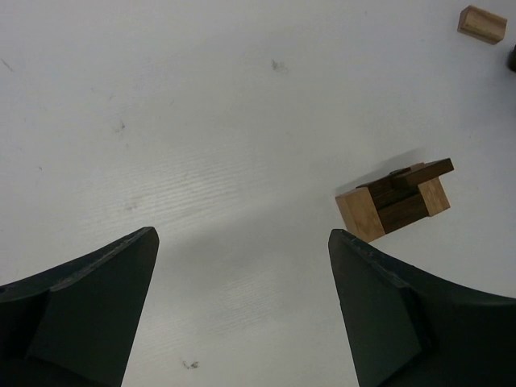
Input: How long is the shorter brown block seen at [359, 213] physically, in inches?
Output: It's 2.3 in long.
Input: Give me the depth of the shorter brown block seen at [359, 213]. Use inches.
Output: 13.8 in, roughly.
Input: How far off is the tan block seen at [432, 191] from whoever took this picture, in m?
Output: Its depth is about 0.367 m.
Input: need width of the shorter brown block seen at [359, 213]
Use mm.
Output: Approximately 37 mm.
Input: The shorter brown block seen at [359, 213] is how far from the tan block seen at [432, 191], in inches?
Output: Around 3.8 in, point to point.
